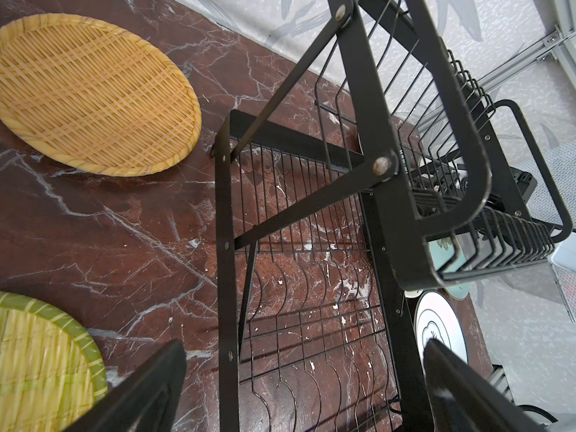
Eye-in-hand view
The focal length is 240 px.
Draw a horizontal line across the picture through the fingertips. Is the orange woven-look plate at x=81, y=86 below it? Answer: no
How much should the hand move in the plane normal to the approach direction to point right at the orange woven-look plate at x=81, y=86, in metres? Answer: 0.238 m left and 0.087 m up
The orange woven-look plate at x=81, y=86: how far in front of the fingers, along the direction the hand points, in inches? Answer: 8.9 in
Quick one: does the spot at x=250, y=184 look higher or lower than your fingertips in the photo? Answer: higher
